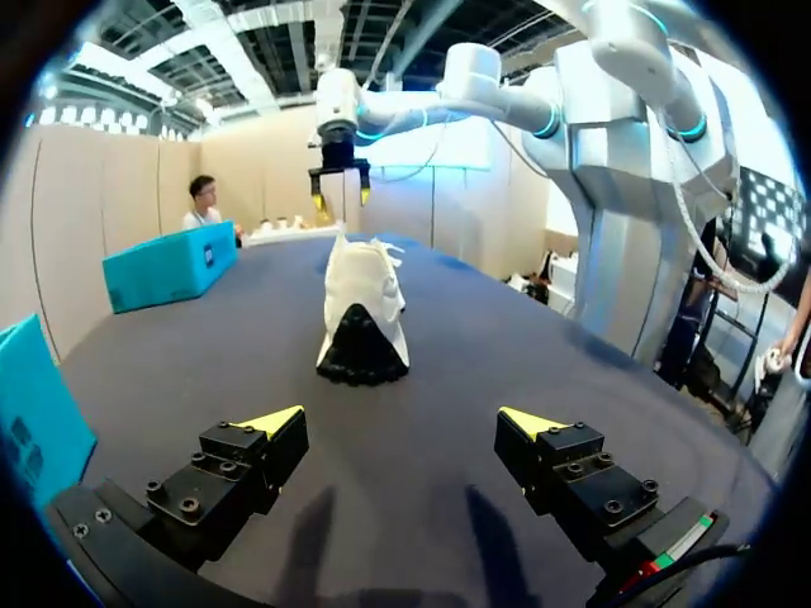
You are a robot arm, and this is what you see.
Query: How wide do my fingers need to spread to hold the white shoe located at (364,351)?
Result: 6.7 cm
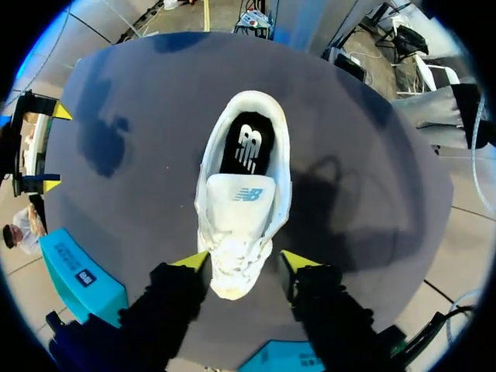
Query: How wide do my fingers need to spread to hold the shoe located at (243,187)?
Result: 9.1 cm
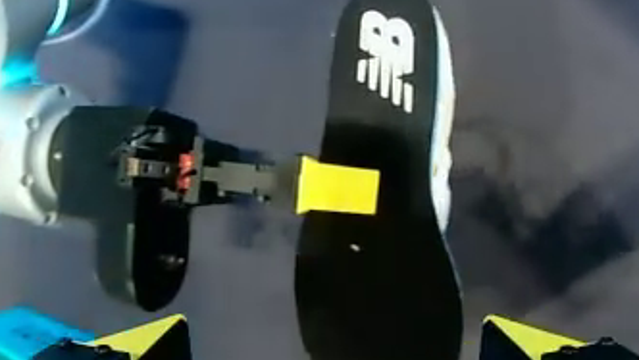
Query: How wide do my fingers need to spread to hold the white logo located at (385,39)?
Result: 2.8 cm
